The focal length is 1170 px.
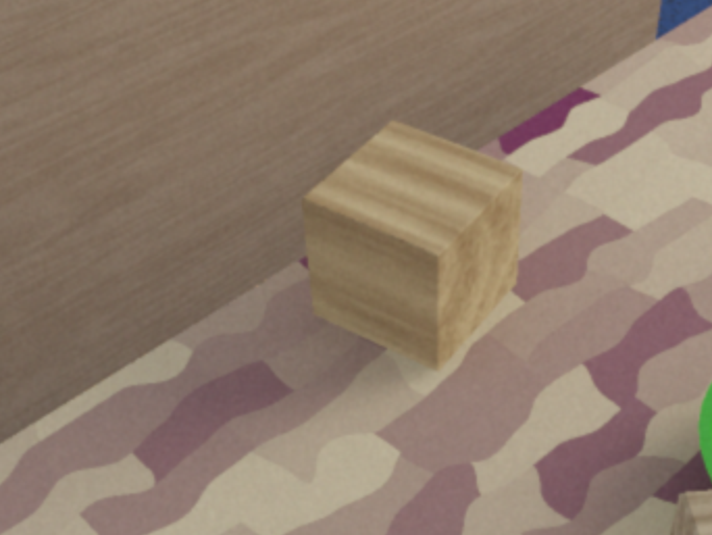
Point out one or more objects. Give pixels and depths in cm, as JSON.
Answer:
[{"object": "cube", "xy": [413, 242], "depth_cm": 29.7}]

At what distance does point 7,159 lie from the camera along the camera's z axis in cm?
65.7

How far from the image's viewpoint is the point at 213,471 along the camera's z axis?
0.300m

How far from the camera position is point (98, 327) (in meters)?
0.765

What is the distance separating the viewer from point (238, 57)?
0.737m
